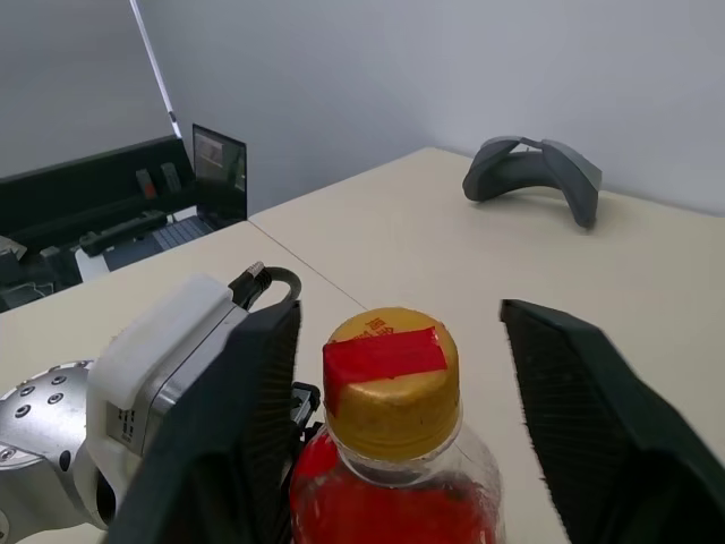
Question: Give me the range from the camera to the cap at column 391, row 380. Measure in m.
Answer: 0.084

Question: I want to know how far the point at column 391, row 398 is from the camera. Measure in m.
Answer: 0.081

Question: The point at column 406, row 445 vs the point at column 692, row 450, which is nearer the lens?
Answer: point at column 692, row 450

